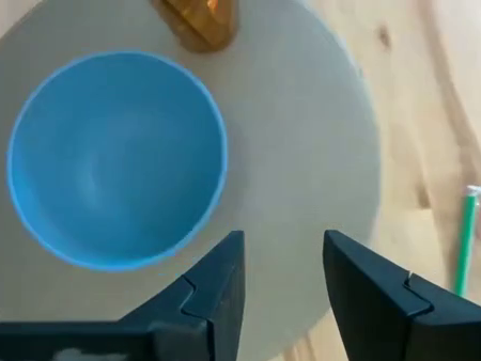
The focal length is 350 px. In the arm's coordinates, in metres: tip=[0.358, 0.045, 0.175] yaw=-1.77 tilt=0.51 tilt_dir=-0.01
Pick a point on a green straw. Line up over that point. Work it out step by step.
Green straw: pixel (476, 190)
Where the gripper would land: (295, 244)
Gap right in the image ≈ 0.150 m
Gap up in the image ≈ 0.045 m
Image right, in the arm's axes = (cos(yaw), sin(yaw)) = (cos(-1.77), sin(-1.77)) = (-0.198, -0.980)
Image up, in the arm's axes = (-sin(yaw), cos(yaw)) = (0.980, -0.198)
Move = gap right × image right + gap up × image up = 0.150 × (-0.198, -0.980) + 0.045 × (0.980, -0.198) = (0.014, -0.156) m
Target = tip + move = (0.358, 0.045) + (0.014, -0.156) = (0.372, -0.111) m
Distance to move = √(0.014² + (-0.156)²) = 0.157 m
Lined up before the move (within 0.02 m)? 0.157 ≥ 0.02, so no
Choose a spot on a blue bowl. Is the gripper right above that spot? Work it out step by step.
Blue bowl: pixel (117, 155)
Where the gripper would land: (295, 244)
Gap right in the image ≈ -0.146 m
Gap up in the image ≈ 0.073 m
Image right, in the arm's axes = (cos(yaw), sin(yaw)) = (cos(-1.77), sin(-1.77)) = (-0.198, -0.980)
Image up, in the arm's axes = (-sin(yaw), cos(yaw)) = (0.980, -0.198)
Move = gap right × image right + gap up × image up = -0.146 × (-0.198, -0.980) + 0.073 × (0.980, -0.198) = (0.100, 0.129) m
Target = tip + move = (0.358, 0.045) + (0.100, 0.129) = (0.458, 0.174) m
Distance to move = √(0.100² + 0.129²) = 0.163 m
Lined up (within 0.02 m)? 0.163 ≥ 0.02, so no
